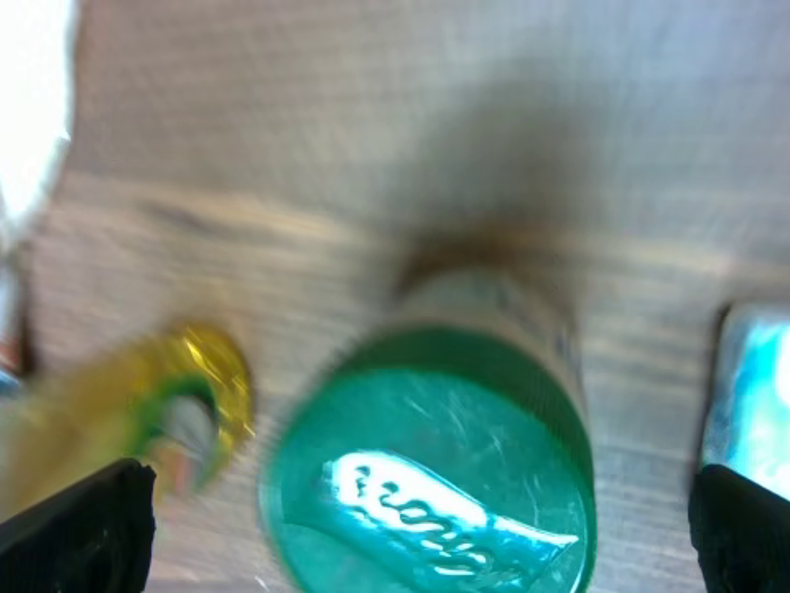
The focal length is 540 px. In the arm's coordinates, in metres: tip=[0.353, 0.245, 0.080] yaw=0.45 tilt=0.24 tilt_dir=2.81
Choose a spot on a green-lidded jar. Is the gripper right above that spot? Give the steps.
Green-lidded jar: at (427, 476)
Where the gripper would land: (433, 490)
Offset right in the picture ≈ 0.000 m
Offset up in the picture ≈ 0.007 m
Picture right, in the arm's axes = (cos(yaw), sin(yaw)) = (cos(0.45), sin(0.45)) = (0.900, 0.435)
Picture up, in the arm's axes = (-sin(yaw), cos(yaw)) = (-0.435, 0.900)
Move = offset right · picture right + offset up · picture up = 0.000 · (0.900, 0.435) + 0.007 · (-0.435, 0.900) = (-0.003, 0.006) m
Goal = tip + move = (0.353, 0.245) + (-0.003, 0.006) = (0.350, 0.251) m
Distance to move = √((-0.003)² + 0.006²) = 0.007 m
Lined up (within 0.02 m)? 0.007 < 0.02, so yes
